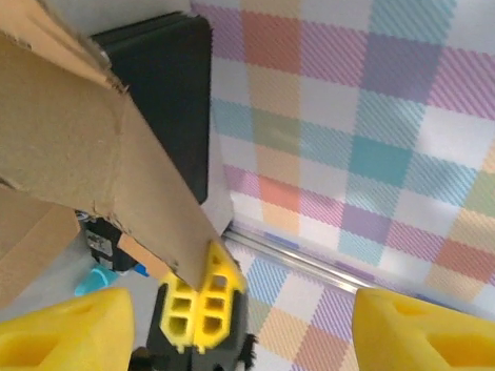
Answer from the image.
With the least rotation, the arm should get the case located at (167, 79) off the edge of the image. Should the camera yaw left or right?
right
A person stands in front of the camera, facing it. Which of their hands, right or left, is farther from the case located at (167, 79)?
left
